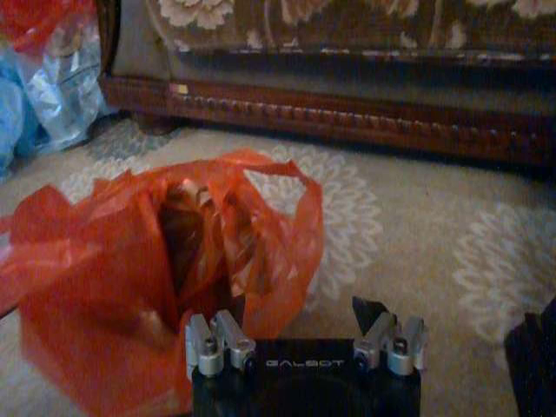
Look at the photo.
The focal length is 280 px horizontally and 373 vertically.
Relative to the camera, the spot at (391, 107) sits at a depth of 69.1cm.
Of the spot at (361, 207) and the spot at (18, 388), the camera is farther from the spot at (361, 207).
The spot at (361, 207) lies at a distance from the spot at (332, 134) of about 16.9cm.
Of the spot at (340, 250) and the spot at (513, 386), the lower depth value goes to the spot at (513, 386).
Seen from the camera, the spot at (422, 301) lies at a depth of 56.4cm.
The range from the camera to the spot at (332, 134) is 76.8cm.
